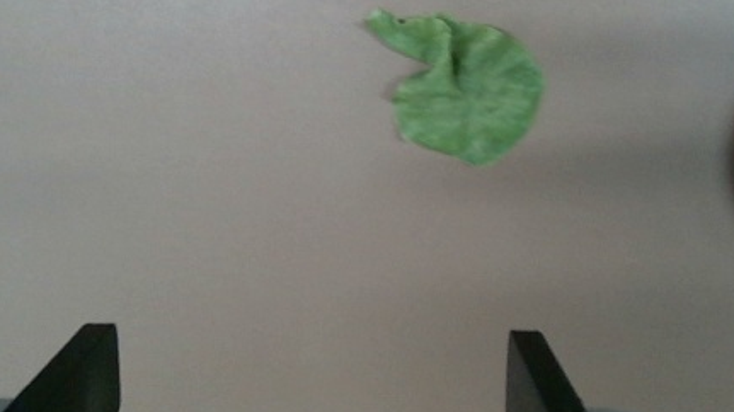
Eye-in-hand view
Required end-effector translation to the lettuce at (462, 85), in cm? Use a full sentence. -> The hand-frame displacement from the fingertips to the lettuce at (462, 85) is 9.0 centimetres to the right, 5.3 centimetres up and 34.2 centimetres forward.
